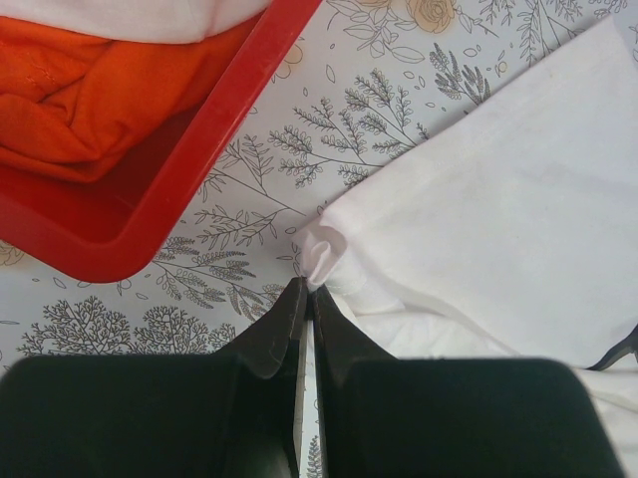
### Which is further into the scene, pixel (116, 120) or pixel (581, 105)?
pixel (581, 105)

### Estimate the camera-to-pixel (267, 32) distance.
13.3 centimeters

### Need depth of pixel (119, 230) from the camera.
13.6 centimeters

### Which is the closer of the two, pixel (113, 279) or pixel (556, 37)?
pixel (113, 279)

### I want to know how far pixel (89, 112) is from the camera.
16.2 centimeters

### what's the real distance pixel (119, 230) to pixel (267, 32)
8.6 centimeters

